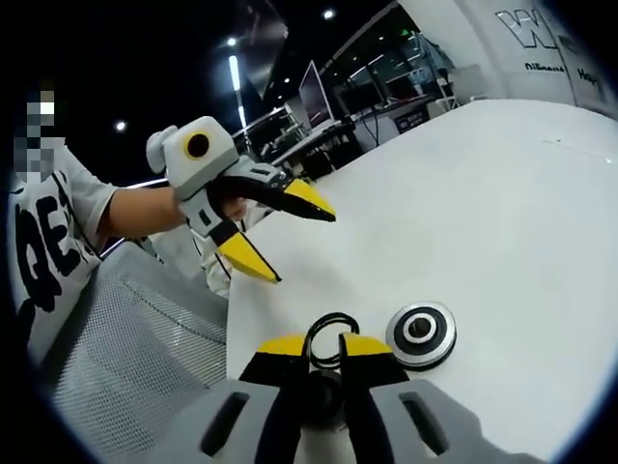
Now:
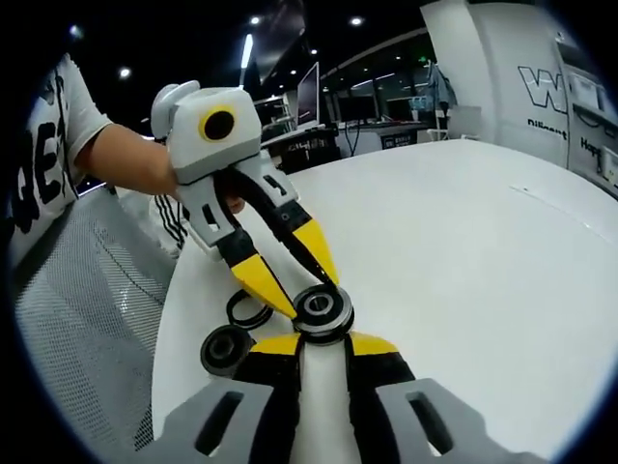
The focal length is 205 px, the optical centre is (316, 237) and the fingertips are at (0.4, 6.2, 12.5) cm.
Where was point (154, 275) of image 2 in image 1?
[207, 317]
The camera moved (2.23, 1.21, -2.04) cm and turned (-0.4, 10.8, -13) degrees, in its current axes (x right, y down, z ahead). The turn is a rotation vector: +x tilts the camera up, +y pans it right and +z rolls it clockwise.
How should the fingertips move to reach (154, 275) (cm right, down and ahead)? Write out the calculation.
Same point in image 1: (207, 317)
Lens distortion: too large to triangulate
Estimated depth ≈ 21.8 cm
Right of the camera ≈ -22.9 cm
Down from the camera ≈ 5.4 cm
From the fingertips = (right, down, depth) − fingertips = (-22.9, 5.4, 21.8) − (0.4, 6.2, 12.5) = (-23.3, -0.8, 9.3) cm
Between the fingers? no
